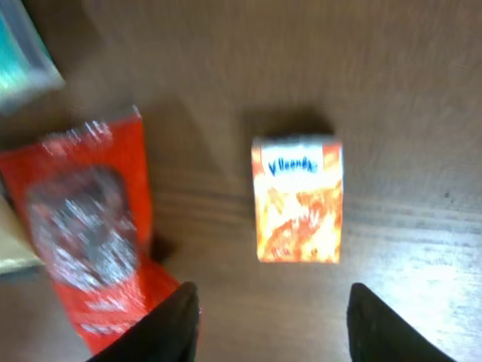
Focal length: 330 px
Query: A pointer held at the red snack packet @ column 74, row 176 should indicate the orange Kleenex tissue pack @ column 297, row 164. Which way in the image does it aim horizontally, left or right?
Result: right
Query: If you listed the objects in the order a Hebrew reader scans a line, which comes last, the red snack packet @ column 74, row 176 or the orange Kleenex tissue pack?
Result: the red snack packet
